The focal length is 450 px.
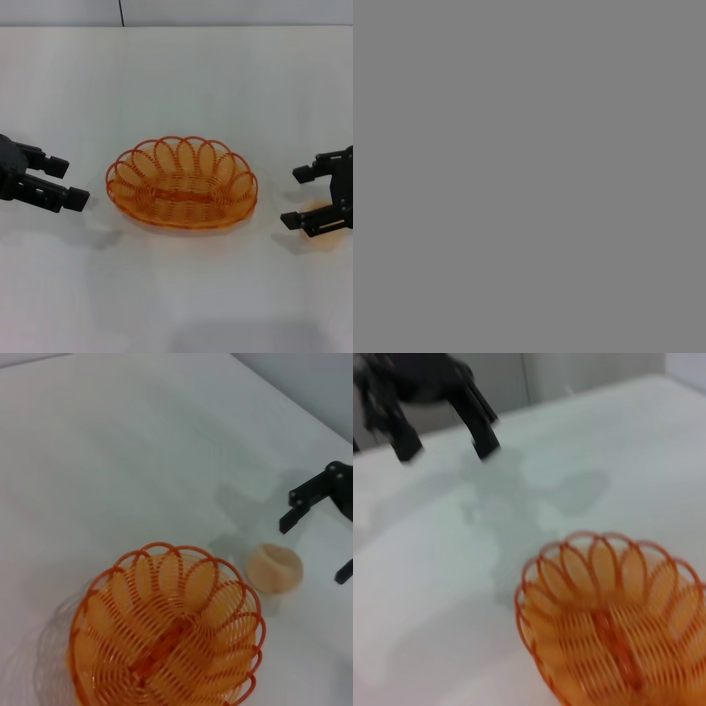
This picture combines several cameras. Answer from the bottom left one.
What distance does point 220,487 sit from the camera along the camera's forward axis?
564 millimetres

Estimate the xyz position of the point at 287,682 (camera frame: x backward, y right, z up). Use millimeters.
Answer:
(-403, 100, -138)

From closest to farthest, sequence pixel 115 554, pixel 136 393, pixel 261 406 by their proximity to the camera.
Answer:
pixel 115 554 → pixel 136 393 → pixel 261 406

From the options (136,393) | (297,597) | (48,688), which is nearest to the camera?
(48,688)

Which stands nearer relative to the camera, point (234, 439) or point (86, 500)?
point (86, 500)

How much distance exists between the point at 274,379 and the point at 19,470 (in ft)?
2.032

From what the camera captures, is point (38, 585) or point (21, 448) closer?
point (38, 585)

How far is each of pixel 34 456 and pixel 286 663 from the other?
31.5 cm

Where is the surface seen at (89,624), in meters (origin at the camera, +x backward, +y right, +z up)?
(-0.326, -0.063, -0.069)

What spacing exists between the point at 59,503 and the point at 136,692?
0.637ft

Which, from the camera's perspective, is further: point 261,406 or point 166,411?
point 261,406

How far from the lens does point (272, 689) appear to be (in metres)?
0.391

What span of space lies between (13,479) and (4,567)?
10.0 cm

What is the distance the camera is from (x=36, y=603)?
0.345 metres

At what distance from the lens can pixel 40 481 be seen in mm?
432

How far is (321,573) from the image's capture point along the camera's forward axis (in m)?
0.539

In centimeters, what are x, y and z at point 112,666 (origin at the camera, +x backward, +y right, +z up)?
(-32.3, -4.5, -9.8)

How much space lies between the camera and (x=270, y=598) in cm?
46.7

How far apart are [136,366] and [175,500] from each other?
280 millimetres

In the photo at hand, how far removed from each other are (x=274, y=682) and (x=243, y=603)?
0.074m

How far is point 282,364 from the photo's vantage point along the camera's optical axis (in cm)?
86.5

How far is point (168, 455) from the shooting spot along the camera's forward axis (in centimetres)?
55.8

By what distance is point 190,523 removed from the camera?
1.608ft
